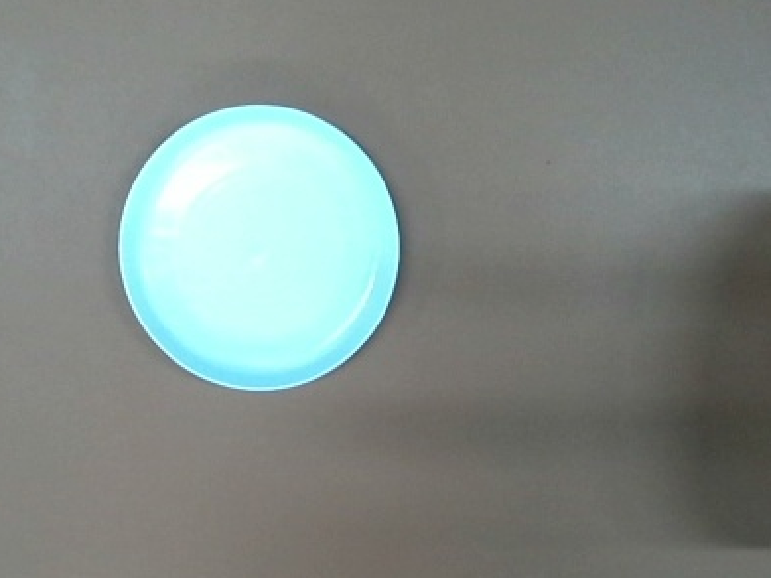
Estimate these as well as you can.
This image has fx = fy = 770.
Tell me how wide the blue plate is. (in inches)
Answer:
approx. 7.4 in
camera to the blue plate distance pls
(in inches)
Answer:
approx. 20.3 in
